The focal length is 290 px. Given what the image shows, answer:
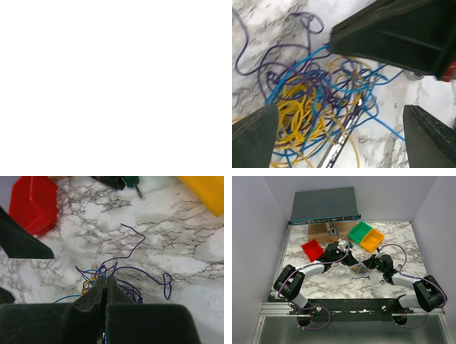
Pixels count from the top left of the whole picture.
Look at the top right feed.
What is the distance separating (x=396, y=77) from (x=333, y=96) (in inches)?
4.24

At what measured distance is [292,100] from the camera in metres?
0.253

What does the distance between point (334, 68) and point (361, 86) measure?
0.038m

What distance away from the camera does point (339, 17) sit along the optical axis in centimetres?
32.9

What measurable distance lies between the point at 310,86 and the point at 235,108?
7.0 centimetres

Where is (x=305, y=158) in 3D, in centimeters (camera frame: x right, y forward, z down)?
(-3.6, 27.0, 6.9)

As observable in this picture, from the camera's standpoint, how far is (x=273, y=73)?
267 millimetres

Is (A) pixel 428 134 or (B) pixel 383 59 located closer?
(A) pixel 428 134

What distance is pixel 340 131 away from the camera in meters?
0.296

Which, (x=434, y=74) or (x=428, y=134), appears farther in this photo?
(x=434, y=74)

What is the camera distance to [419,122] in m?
0.116

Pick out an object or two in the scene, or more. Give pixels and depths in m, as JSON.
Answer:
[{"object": "small silver wrench", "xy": [329, 162], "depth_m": 0.281}]

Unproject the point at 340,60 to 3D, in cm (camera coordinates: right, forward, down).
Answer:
(-0.3, 31.6, -2.6)

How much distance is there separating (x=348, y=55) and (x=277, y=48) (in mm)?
92

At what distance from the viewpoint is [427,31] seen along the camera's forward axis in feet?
0.650

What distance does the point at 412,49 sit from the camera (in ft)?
0.694

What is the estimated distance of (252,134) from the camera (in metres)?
0.108

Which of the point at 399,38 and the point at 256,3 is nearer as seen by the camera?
the point at 399,38
